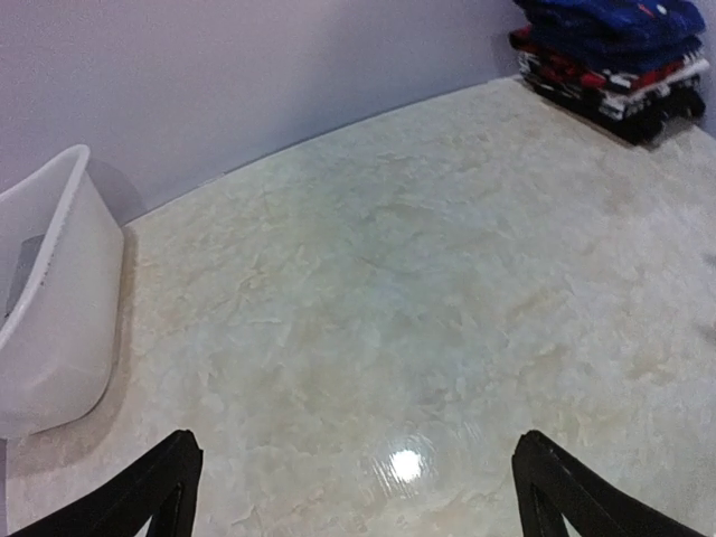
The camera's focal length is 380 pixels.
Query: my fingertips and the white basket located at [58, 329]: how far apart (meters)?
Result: The fingertips are 0.302 meters from the white basket located at [58, 329].
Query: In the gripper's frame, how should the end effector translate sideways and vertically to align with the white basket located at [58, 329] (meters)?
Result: Aligning the claw with the white basket located at [58, 329] in gripper coordinates takes 0.255 meters to the left and 0.072 meters down.
